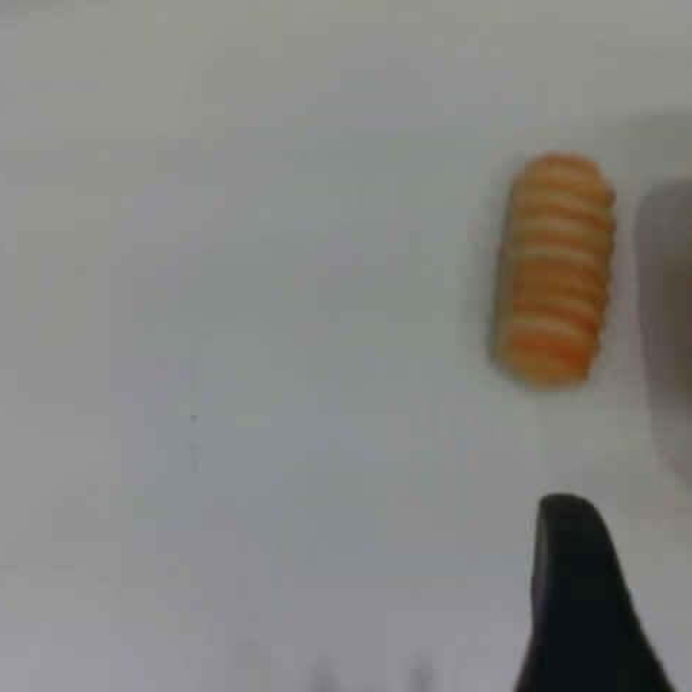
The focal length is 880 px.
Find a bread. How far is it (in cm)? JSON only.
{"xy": [554, 263], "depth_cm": 49.2}
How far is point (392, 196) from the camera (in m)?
0.55
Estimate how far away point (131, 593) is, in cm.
45.9
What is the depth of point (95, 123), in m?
0.56
